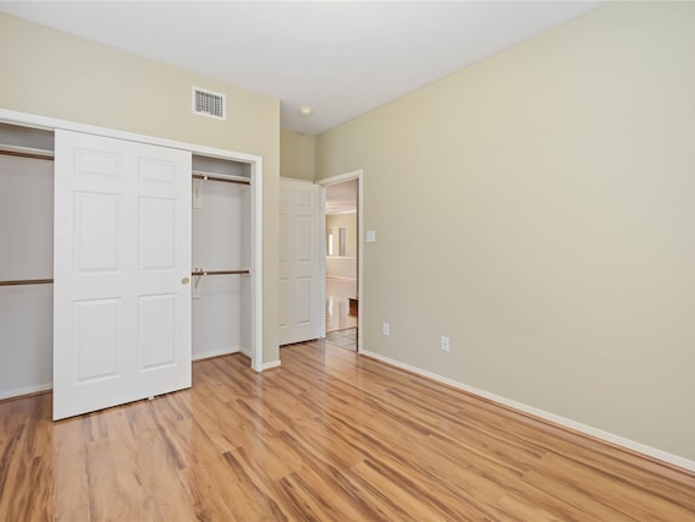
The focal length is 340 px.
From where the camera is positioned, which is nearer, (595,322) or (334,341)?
(595,322)

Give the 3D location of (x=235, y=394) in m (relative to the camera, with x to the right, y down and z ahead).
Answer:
(-0.95, 1.12, 2.86)

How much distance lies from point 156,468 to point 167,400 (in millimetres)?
947

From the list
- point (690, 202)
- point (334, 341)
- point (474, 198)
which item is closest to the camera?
point (690, 202)

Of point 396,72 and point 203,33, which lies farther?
point 396,72

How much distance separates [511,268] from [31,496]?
10.6ft

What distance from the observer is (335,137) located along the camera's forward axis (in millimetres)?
4330

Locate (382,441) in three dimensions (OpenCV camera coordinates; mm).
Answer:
(223, 1158, 2190)

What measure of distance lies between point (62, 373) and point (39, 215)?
1315 mm

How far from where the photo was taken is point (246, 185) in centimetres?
385

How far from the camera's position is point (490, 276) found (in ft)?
9.31

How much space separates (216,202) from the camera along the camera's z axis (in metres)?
3.74

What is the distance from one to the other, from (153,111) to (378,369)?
3118 mm

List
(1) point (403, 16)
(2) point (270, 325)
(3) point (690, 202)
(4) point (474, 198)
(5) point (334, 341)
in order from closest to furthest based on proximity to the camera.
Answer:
1. (3) point (690, 202)
2. (1) point (403, 16)
3. (4) point (474, 198)
4. (2) point (270, 325)
5. (5) point (334, 341)

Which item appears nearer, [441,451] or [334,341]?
[441,451]

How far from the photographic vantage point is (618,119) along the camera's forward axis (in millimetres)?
2162

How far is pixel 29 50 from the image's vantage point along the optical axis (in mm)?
2280

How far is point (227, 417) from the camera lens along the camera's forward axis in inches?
97.0

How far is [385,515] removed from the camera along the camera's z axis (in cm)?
158

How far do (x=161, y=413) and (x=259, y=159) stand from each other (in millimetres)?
2370

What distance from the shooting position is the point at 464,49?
2688 mm

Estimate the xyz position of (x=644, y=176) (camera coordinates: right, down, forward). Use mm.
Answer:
(1761, -501, 2074)

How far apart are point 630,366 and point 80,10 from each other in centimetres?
418
